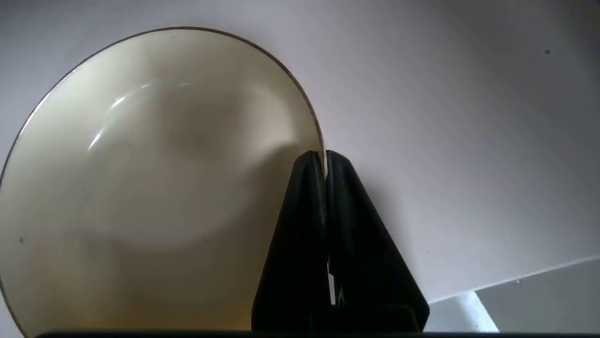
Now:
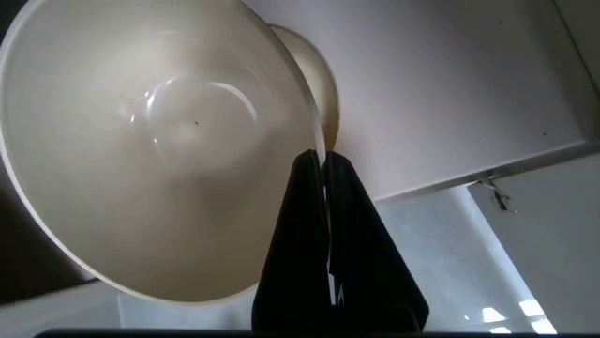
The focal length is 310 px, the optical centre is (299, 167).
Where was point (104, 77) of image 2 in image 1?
out of view
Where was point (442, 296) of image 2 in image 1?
out of view
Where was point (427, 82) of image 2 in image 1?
[455, 132]
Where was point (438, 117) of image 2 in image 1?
[478, 190]
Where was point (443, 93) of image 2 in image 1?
[483, 151]
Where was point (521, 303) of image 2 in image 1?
out of view
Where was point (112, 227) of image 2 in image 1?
out of view
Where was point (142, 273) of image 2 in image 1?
out of view
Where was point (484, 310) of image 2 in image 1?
out of view
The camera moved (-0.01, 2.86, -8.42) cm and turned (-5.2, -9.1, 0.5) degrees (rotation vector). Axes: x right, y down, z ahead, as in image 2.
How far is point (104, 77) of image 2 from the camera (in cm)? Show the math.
Same point in image 1: out of view, so can't triangulate
Estimated depth: about 14.8 cm
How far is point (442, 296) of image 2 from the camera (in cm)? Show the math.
Same point in image 1: out of view, so can't triangulate
Estimated depth: about 53.0 cm
